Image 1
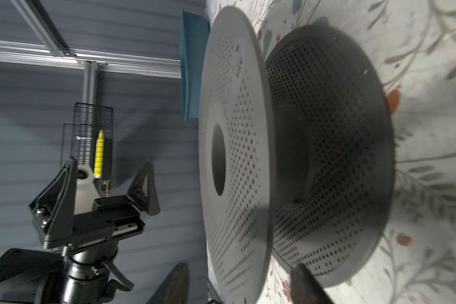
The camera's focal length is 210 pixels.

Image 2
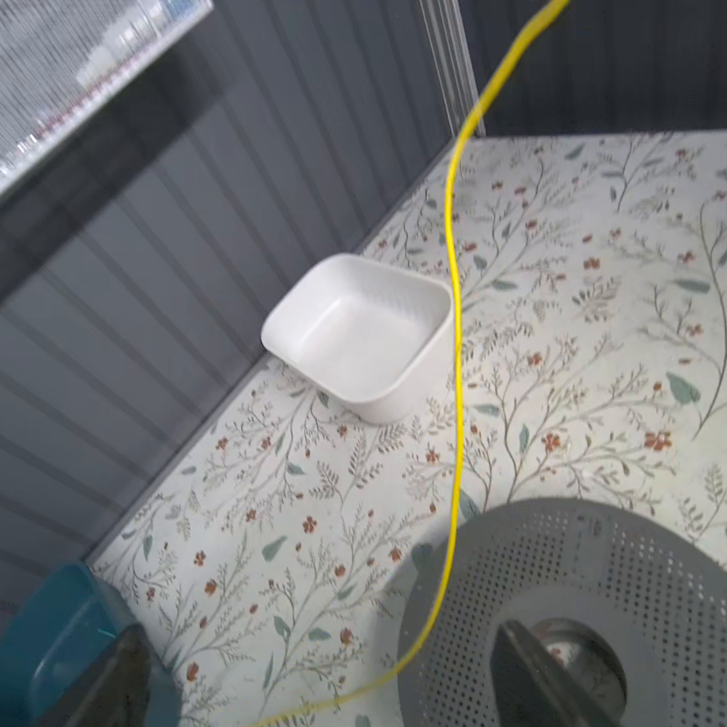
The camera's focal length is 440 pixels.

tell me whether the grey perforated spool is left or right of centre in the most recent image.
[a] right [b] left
[a]
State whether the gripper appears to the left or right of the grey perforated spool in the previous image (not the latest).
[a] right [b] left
[b]
